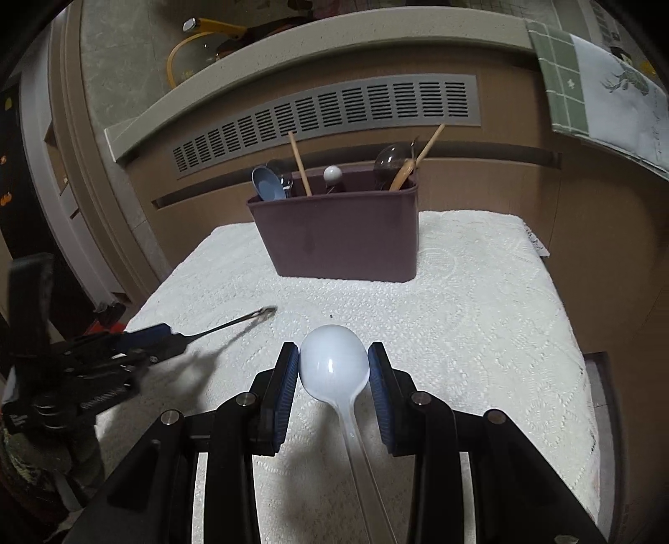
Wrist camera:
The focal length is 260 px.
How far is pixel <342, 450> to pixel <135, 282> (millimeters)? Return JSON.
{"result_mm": 686}

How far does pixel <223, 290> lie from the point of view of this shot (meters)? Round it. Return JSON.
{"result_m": 0.33}

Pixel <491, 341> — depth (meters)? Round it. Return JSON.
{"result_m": 0.19}

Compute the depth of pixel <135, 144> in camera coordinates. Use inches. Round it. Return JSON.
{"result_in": 16}

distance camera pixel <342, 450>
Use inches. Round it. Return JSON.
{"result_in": 6}

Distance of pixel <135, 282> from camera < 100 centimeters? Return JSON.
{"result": true}

